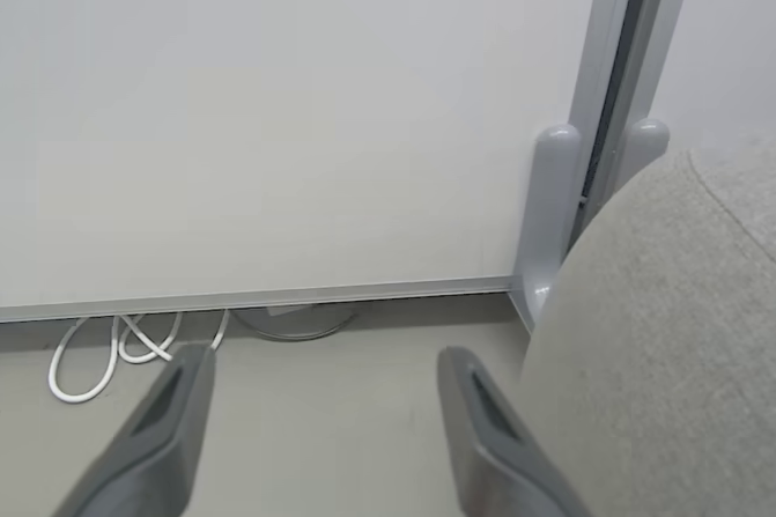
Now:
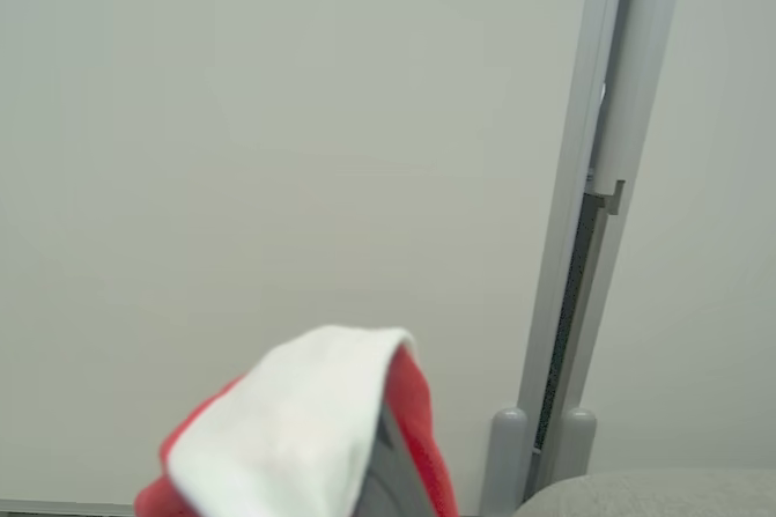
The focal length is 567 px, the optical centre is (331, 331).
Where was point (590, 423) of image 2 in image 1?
[661, 138]
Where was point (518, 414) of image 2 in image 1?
[570, 133]
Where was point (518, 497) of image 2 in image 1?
[564, 247]
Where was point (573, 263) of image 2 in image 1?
out of view
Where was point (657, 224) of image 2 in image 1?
out of view
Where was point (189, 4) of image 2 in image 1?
out of view
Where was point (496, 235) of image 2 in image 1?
out of view
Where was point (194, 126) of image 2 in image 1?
out of view
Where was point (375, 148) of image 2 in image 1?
out of view
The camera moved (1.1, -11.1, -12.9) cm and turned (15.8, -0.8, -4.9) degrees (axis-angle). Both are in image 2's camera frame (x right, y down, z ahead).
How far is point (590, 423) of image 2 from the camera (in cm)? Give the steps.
Match in image 1: (661, 138)
Lens distortion: small
With the camera's turn undone = (661, 138) rotated by (-15.8, 0.8, 4.9) degrees = (664, 328)
Disparity in y = 328 - 423 = -95 px
Pixels from centre = 328 - 331 = -3 px
Depth = (focal length * move down - pixels from centre * move ahead) / disparity = (567 * (-11.1) - (-3) * (-12.9)) / (-95) = (-6293.7 - 38.7) / (-95) = -6332.4 / (-95) = 66.7 cm
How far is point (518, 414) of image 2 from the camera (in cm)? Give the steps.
Match in image 1: (570, 133)
Lens distortion: small
With the camera's turn undone = (570, 133) rotated by (-15.8, 0.8, 4.9) degrees = (576, 316)
Disparity in y = 316 - 414 = -98 px
Pixels from centre = 316 - 331 = -15 px
Depth = (focal length * move down - pixels from centre * move ahead) / disparity = (567 * (-11.1) - (-15) * (-12.9)) / (-98) = (-6293.7 - 193.5) / (-98) = -6487.2 / (-98) = 66.2 cm
